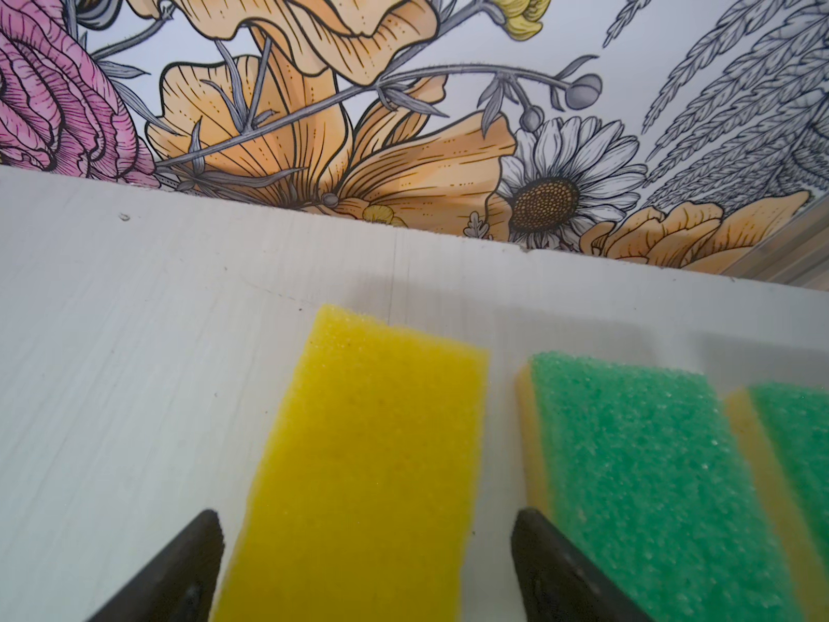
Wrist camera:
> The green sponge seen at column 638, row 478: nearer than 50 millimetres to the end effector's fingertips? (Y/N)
N.
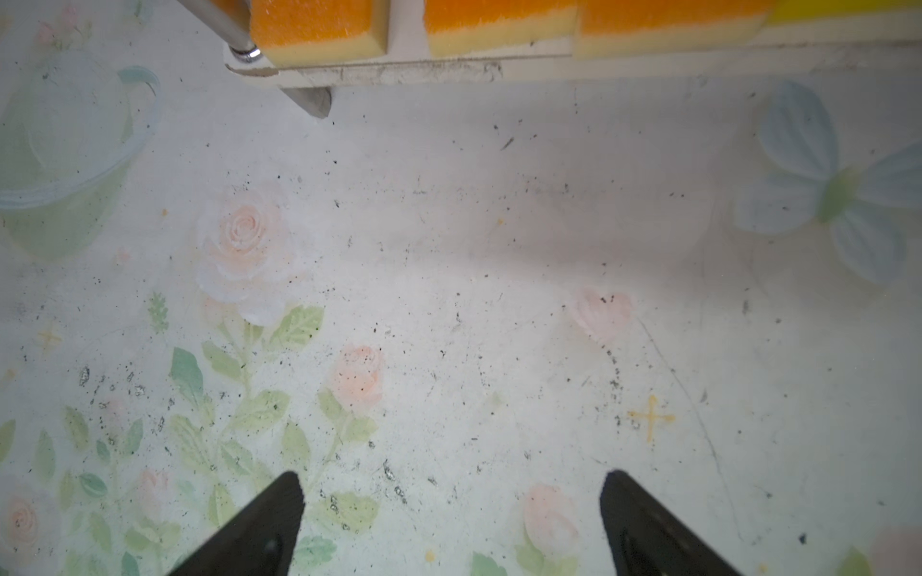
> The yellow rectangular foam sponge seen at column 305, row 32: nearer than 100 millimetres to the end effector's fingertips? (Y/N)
N.
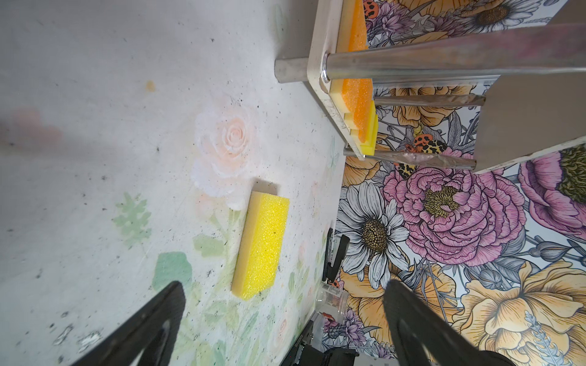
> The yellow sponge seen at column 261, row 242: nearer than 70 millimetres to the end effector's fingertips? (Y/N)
N.
